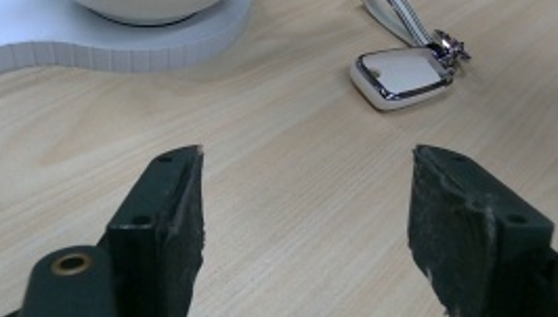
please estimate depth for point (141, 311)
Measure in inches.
Around 2.9 in.
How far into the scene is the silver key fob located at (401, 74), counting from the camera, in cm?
Around 28.1 cm.
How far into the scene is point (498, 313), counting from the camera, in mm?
Around 75 mm.
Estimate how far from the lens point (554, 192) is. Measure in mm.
Around 258 mm.
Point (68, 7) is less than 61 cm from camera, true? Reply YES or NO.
YES.
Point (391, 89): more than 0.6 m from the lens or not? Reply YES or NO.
NO.
